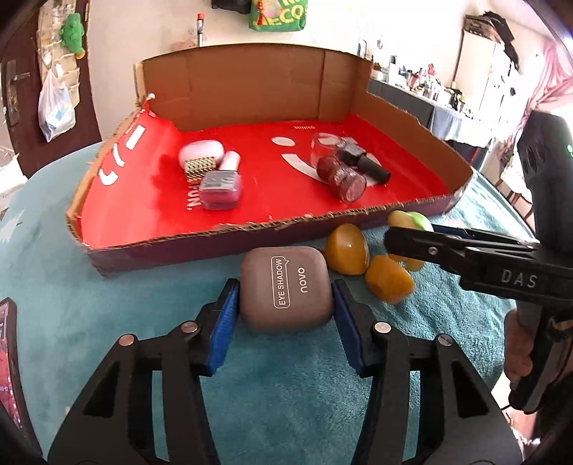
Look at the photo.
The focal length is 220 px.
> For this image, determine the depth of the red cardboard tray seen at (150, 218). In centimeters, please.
around 16.2 cm
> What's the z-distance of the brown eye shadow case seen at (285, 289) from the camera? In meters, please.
around 0.105 m
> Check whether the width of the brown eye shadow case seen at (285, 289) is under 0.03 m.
no
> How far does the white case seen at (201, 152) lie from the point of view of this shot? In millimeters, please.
around 210 mm
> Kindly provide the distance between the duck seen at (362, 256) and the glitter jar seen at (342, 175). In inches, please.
around 3.3 in
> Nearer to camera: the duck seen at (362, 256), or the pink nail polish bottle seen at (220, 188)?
the duck
